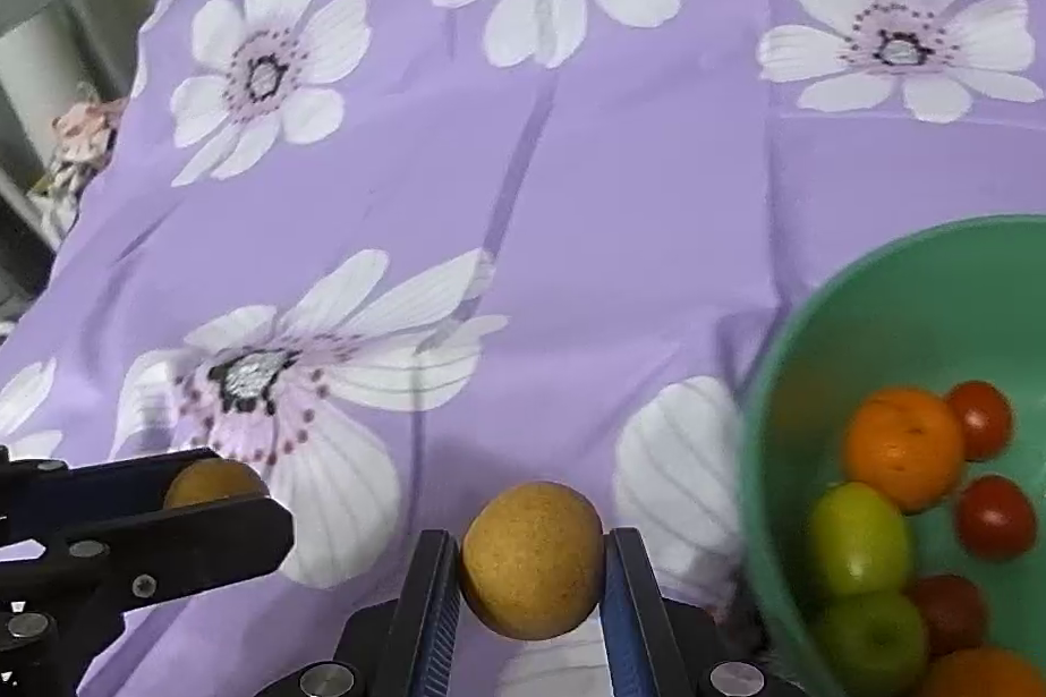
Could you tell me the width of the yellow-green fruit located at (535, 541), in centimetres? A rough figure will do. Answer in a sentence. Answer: Side to side, the width of the yellow-green fruit located at (535, 541) is about 2 centimetres.
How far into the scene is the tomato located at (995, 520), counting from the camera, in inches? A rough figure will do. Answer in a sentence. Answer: Along the camera's viewing axis, the tomato located at (995, 520) is 7 inches out.
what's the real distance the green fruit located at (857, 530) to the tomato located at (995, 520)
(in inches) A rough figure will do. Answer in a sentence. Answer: Between the green fruit located at (857, 530) and the tomato located at (995, 520), the distance is 2 inches.
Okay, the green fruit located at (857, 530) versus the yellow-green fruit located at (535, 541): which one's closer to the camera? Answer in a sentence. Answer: Between the green fruit located at (857, 530) and the yellow-green fruit located at (535, 541), the lens is nearest to the yellow-green fruit.
